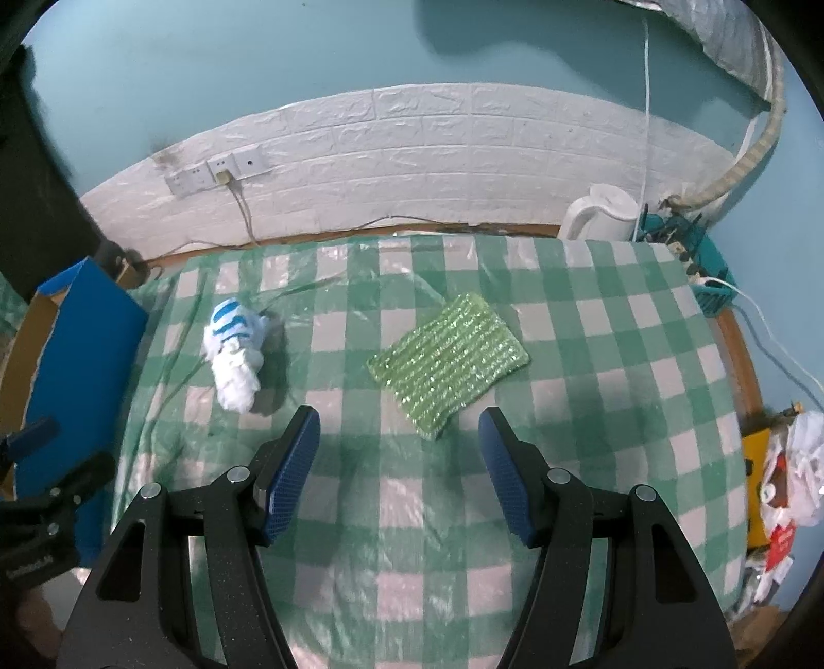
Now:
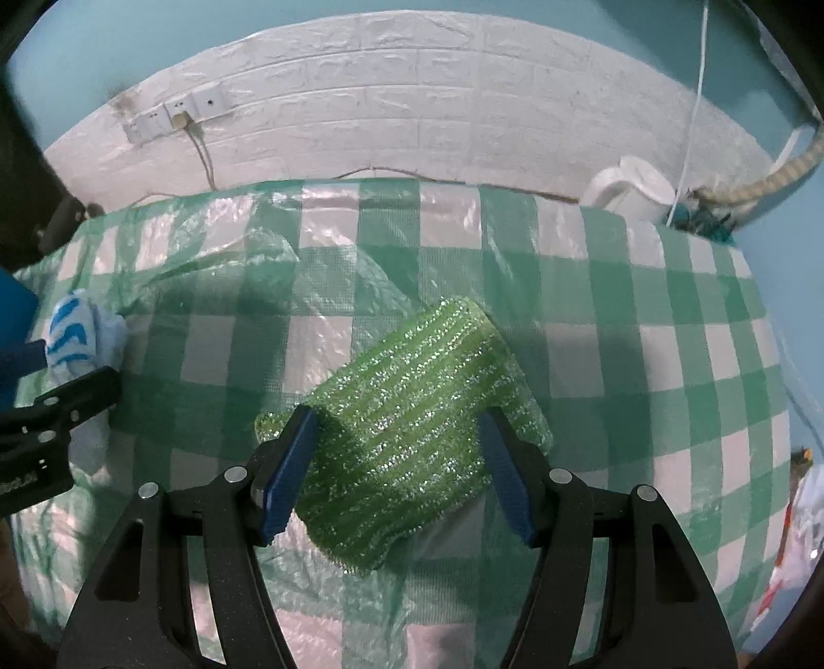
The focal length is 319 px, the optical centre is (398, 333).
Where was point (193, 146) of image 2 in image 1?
[234, 199]
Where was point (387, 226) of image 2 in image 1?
[428, 260]
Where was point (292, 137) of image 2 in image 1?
[322, 192]
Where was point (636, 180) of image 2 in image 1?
[603, 204]
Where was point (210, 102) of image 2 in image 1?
[249, 162]
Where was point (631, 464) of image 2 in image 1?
[578, 374]
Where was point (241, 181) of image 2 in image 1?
[277, 230]
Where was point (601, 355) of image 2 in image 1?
[550, 317]
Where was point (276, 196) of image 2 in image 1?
[363, 245]
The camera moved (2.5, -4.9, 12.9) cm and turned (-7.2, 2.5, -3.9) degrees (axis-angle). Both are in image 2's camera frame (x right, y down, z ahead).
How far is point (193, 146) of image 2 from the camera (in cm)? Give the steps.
Same point in image 1: (234, 199)
Lens distortion: too large to triangulate
Depth by eye ~ 53.4 cm
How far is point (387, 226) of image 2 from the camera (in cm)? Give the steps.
Same point in image 1: (428, 260)
Lens distortion: small
Without the rotation = (428, 260) rotated by (7.2, -2.5, 3.9) degrees = (421, 219)
Parallax in x = 421 - 387 = 34 px
Pixels from centre = 421 - 398 = 23 px
Depth = (focal length * move right - pixels from centre * move ahead) / parallax = (319 * 2.5 - 23 * 12.9) / 34 = (797.5 - 296.7) / 34 = 500.8 / 34 = 14.7 cm
